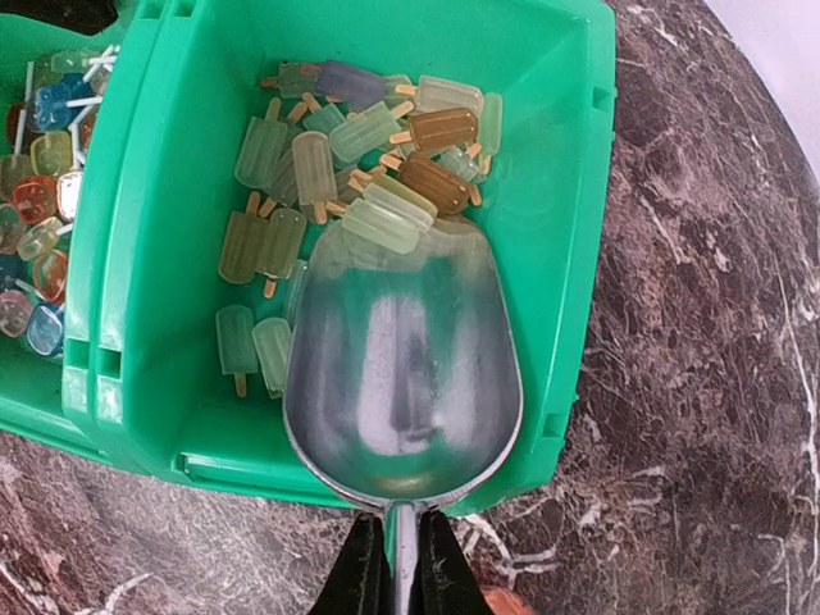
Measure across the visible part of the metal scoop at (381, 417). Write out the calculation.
Physical span ≈ 5.7 cm
Edge pixels: (286, 421), (521, 413)
Apparent span = √((521 - 286)² + (421 - 413)²) = 235 px
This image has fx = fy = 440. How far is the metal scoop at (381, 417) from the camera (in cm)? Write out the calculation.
Depth = focal length · physical span / apparent span = 440 · 5.7 / 235 = 10.7 cm
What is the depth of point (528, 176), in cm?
13.5
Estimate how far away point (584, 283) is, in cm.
11.0
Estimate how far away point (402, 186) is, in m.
0.155
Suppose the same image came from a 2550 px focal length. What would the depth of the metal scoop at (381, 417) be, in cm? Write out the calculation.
Depth = focal length · physical span / apparent span = 2550 · 5.7 / 235 = 61.9 cm
